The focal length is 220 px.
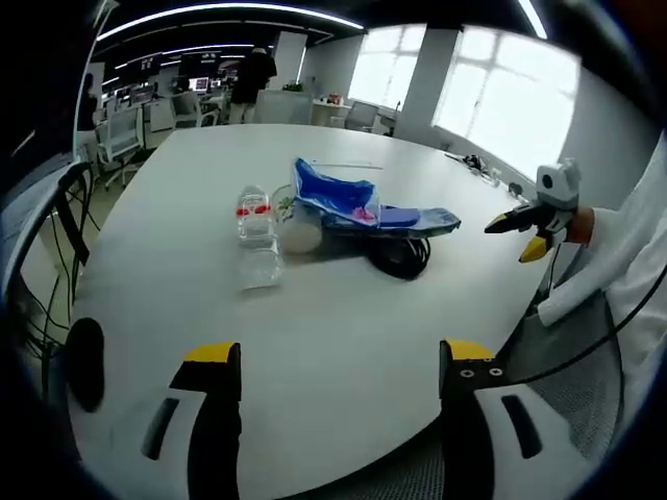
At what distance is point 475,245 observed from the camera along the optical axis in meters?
0.43

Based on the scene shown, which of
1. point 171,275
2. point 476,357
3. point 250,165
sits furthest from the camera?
point 250,165

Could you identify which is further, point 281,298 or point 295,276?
point 295,276

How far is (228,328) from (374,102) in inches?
168.08

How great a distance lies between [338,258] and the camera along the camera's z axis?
0.982ft

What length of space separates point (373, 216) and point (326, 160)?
36.2 centimetres

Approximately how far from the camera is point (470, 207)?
0.61 meters

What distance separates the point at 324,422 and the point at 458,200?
0.70 metres

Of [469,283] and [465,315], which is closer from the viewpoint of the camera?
[465,315]

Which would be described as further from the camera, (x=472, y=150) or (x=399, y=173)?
(x=472, y=150)

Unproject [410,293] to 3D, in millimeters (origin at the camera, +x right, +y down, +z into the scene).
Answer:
(93, 60, 278)

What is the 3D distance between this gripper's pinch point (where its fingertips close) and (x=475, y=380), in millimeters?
83

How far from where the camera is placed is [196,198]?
335mm

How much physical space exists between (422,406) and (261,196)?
312mm

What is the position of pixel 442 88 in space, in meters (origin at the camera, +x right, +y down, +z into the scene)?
(1.364, -2.135, 2.118)

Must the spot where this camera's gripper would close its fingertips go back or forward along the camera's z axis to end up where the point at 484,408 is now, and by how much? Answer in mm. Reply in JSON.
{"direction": "back", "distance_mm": 76}

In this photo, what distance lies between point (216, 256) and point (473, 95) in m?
3.07

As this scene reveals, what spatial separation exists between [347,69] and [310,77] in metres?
1.59

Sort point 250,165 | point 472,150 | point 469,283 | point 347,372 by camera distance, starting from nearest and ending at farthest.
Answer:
point 347,372 < point 469,283 < point 250,165 < point 472,150

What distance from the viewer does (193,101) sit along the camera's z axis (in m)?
1.72

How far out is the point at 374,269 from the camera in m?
0.30

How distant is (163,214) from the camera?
0.28 m

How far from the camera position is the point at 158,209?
28.8 cm

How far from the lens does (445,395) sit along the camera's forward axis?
65 mm

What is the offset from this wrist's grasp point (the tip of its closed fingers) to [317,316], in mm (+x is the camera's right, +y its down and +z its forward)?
(-22, 22, 100)

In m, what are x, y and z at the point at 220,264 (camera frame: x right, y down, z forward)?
(-0.148, 0.020, 0.243)

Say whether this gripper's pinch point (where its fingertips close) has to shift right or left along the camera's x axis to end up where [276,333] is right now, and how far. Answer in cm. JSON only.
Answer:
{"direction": "left", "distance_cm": 5.9}
